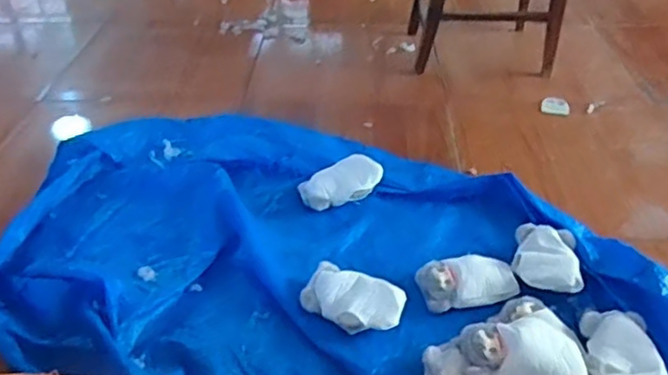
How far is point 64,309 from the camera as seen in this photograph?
1.163 m

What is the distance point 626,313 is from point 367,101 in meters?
0.967

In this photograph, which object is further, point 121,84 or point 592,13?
point 592,13

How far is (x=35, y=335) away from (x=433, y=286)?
2.354 ft

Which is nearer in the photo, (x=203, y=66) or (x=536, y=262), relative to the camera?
(x=536, y=262)

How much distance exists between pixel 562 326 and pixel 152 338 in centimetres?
71.2

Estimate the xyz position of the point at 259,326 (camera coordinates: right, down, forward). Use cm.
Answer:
(-13.4, 25.0, 113.3)

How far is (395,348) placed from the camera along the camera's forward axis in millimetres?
1085

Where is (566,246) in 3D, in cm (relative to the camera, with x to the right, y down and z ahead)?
(45.1, 11.5, 121.4)

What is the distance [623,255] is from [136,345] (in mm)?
905

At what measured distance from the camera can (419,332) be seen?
1107 millimetres

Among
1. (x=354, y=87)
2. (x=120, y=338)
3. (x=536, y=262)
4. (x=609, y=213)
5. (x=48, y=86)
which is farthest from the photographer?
(x=48, y=86)

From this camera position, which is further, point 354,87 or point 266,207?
point 354,87

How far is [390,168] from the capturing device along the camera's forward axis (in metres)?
1.460

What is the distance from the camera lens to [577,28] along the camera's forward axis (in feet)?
7.057

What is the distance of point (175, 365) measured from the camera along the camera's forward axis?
1051 mm

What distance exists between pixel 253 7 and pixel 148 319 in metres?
1.482

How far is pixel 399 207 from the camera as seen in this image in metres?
1.396

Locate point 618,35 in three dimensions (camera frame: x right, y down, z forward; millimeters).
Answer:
(905, -485, 1988)

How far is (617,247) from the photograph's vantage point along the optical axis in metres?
1.210

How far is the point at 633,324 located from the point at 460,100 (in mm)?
920

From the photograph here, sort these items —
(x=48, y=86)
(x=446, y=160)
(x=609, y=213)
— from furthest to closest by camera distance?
1. (x=48, y=86)
2. (x=446, y=160)
3. (x=609, y=213)

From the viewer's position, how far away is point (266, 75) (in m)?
1.944
